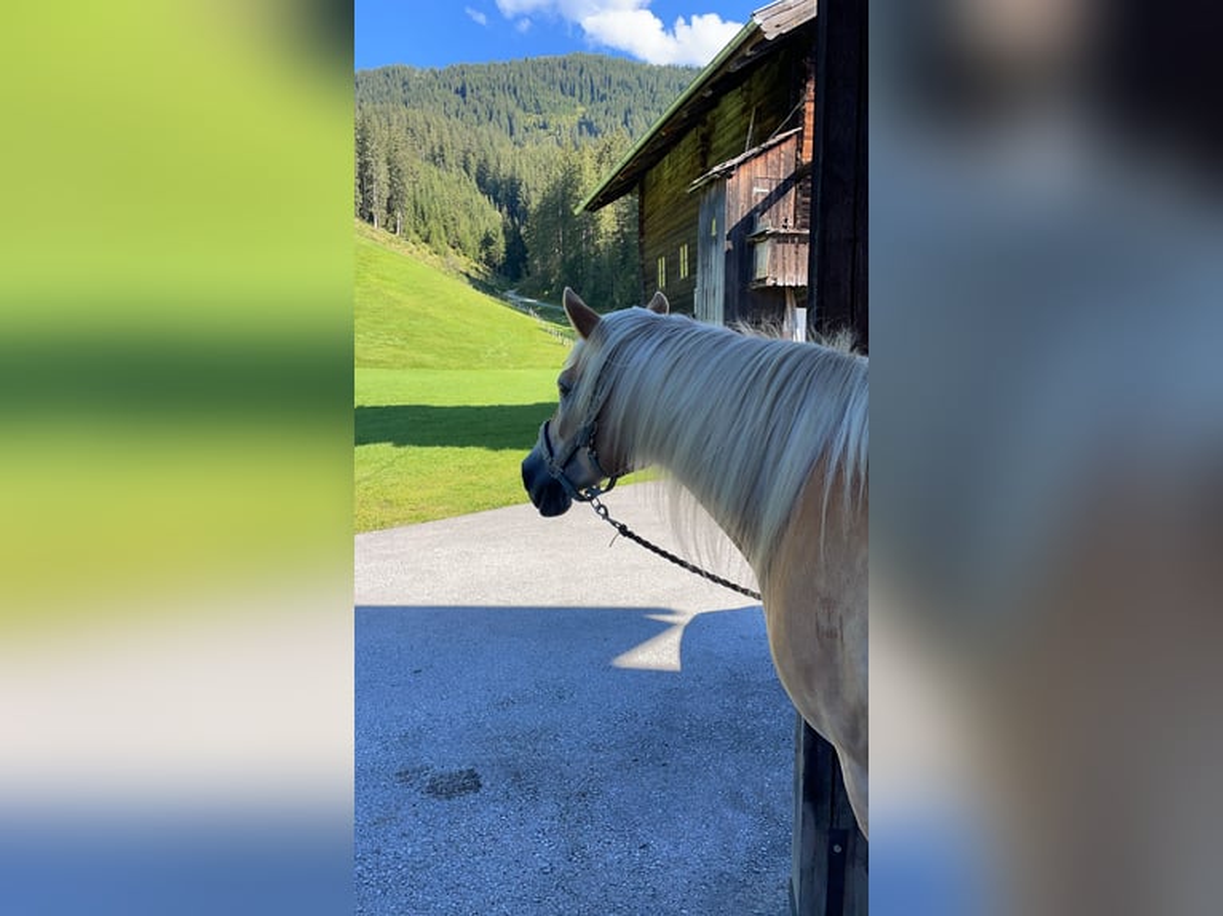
What's the actual width across the lead rope? -> 0.02 m
Give me the range from the camera to the haflinger horse @ column 743, row 476. -> 1.90 m
At what distance from the camera does the lead rope appear? -> 2.16 m
